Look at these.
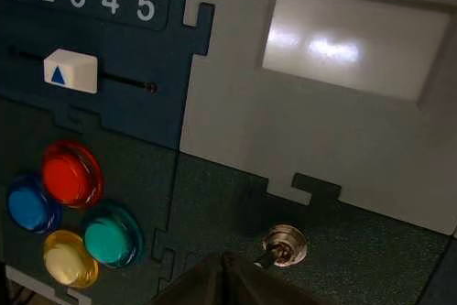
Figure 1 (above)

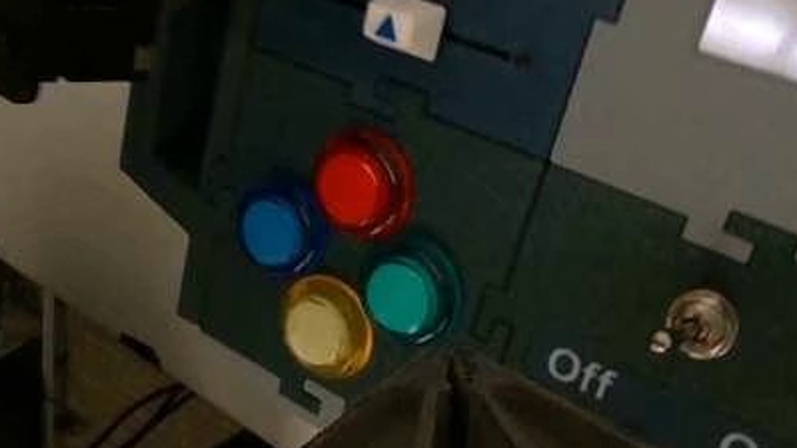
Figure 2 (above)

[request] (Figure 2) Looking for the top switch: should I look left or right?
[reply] right
